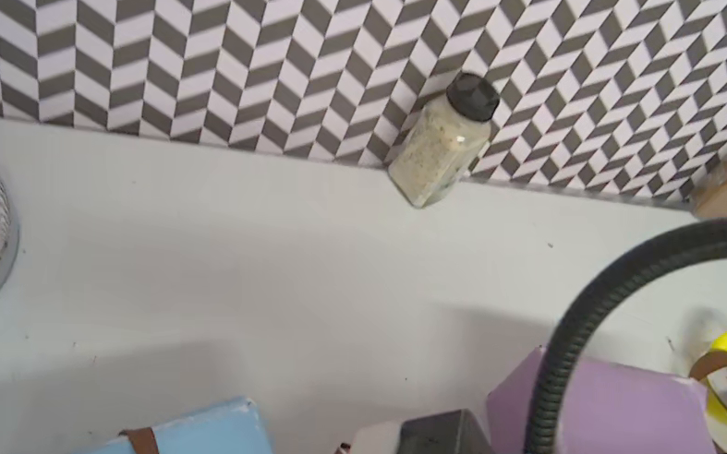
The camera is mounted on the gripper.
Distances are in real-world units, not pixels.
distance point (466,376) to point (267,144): 258 millimeters
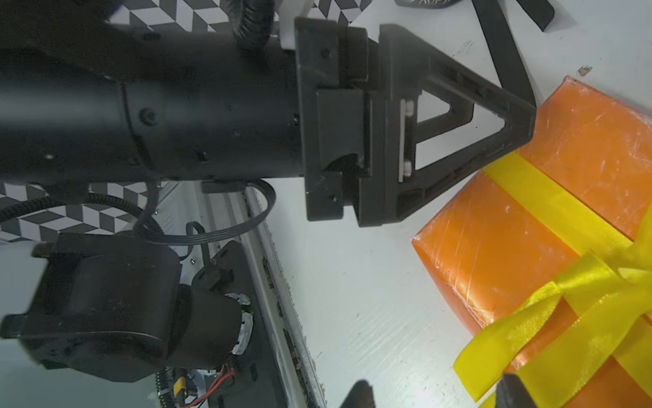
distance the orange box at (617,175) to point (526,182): 41 millimeters
